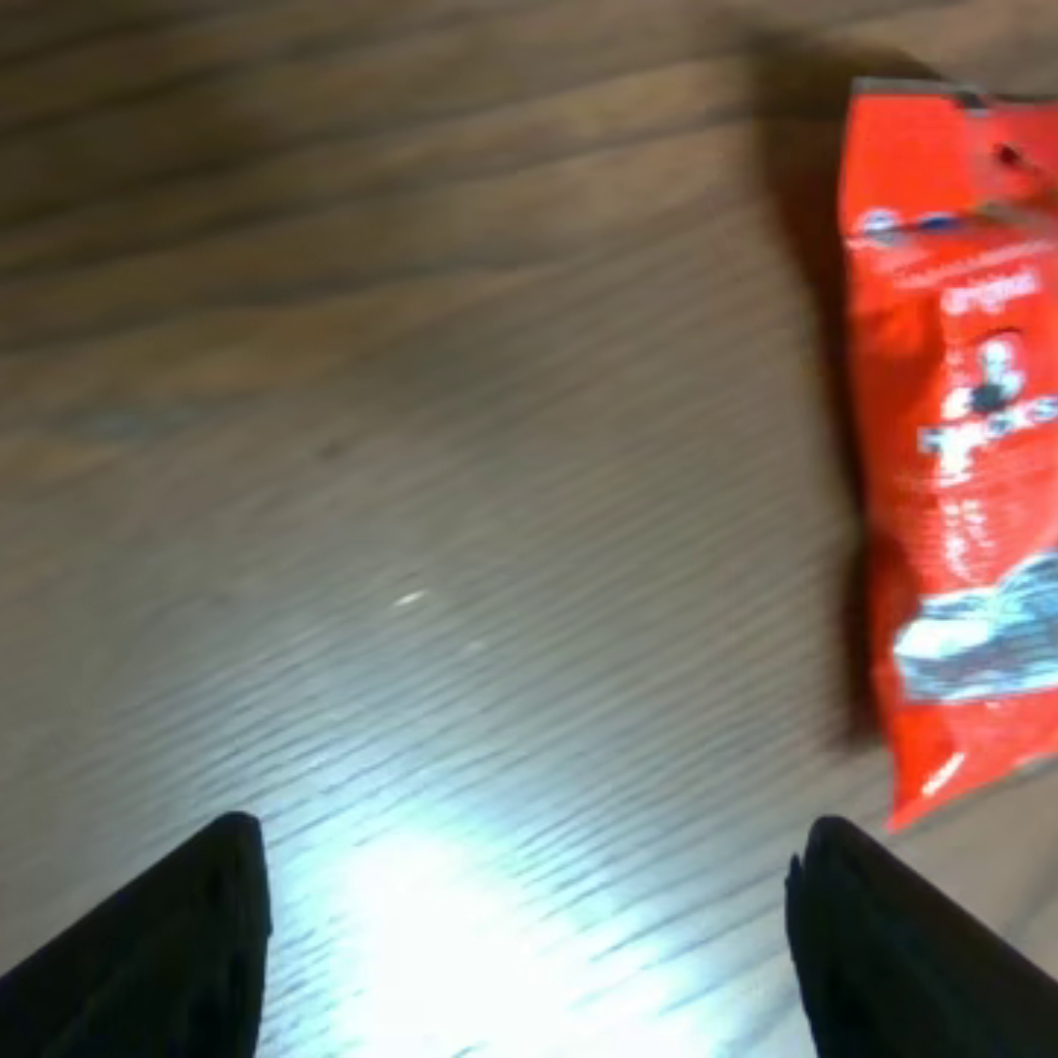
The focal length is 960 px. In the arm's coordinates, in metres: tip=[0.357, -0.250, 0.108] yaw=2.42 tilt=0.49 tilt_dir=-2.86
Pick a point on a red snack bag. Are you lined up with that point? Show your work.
Red snack bag: at (1041, 362)
Spot straight below the gripper: (369, 660)
Gap right in the image ~ 0.130 m
Gap up in the image ~ 0.065 m
Image right, in the arm's axes = (cos(yaw), sin(yaw)) = (cos(2.42), sin(2.42)) = (-0.751, 0.661)
Image up, in the arm's axes = (-sin(yaw), cos(yaw)) = (-0.661, -0.751)
Move = gap right * image right + gap up * image up = 0.130 * (-0.751, 0.661) + 0.065 * (-0.661, -0.751) = (-0.141, 0.037) m
New position = tip + move = (0.357, -0.250) + (-0.141, 0.037) = (0.216, -0.213) m
Distance to move = sqrt((-0.141)**2 + 0.037**2) = 0.146 m
Lined up (within 0.02 m)? 0.146 >= 0.02, so no
